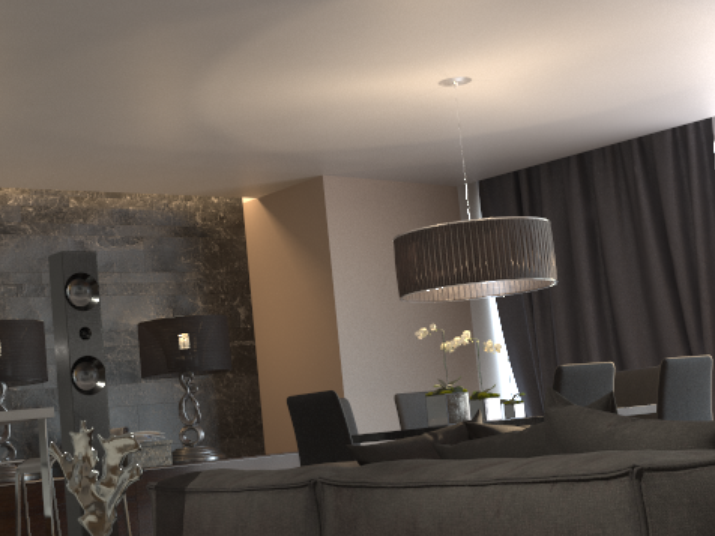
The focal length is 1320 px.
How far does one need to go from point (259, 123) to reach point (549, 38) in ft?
6.02

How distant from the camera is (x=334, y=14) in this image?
5.51 metres

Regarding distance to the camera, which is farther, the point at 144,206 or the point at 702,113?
the point at 144,206

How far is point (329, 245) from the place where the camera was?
28.9 feet

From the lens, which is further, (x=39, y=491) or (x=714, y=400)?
(x=714, y=400)

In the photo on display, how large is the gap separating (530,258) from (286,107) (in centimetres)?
158

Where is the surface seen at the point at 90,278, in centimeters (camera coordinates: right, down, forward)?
(-65, 3, 323)

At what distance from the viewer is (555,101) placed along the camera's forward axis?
24.3ft

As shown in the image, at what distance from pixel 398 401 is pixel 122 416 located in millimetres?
2234

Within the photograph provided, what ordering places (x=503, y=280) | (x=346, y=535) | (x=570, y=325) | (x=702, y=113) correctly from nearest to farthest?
(x=346, y=535), (x=503, y=280), (x=702, y=113), (x=570, y=325)

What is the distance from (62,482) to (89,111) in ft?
7.46

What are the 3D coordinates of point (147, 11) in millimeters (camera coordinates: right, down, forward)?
(-827, -1016, 5249)

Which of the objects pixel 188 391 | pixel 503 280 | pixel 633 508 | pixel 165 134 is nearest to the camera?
pixel 633 508

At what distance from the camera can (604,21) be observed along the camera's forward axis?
5985 mm

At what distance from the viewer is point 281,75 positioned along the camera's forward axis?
6.36 meters

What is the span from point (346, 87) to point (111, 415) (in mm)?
3151

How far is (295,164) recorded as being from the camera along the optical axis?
843 centimetres

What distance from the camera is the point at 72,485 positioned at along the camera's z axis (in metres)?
2.75

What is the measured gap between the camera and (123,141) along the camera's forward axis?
24.2ft

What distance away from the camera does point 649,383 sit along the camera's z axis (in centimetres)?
717

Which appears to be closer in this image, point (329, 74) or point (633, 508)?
point (633, 508)

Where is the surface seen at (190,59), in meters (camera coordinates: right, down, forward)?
(-0.75, -0.94, 5.95)

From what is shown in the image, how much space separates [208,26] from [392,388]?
4.03m
